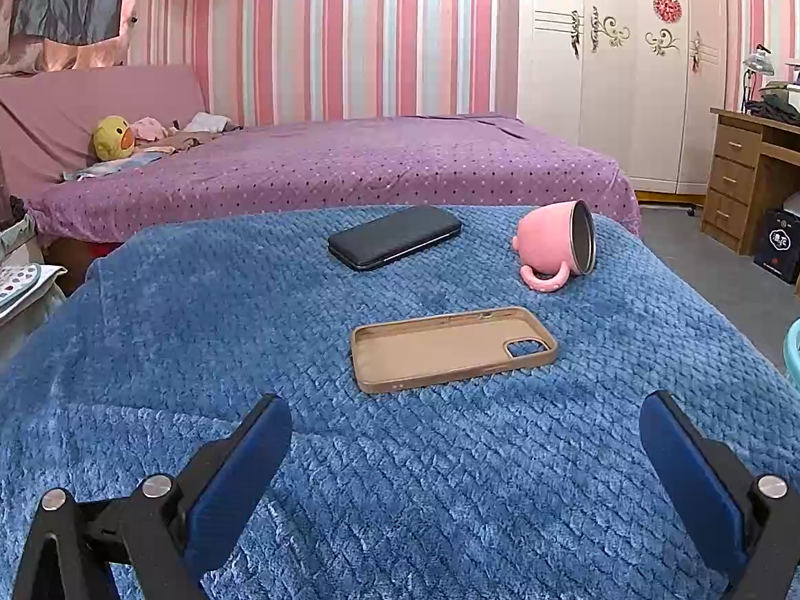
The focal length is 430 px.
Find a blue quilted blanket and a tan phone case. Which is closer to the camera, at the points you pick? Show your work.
Blue quilted blanket: pixel (435, 564), depth ~ 16.2 cm
Tan phone case: pixel (453, 349), depth ~ 31.8 cm
Depths: 16.2 < 31.8
Closer: blue quilted blanket
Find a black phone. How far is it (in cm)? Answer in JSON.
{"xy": [394, 246], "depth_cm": 46.9}
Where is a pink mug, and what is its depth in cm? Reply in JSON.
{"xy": [556, 250], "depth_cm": 41.1}
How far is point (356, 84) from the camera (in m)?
2.732
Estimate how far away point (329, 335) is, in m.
0.332
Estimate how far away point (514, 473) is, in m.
0.214
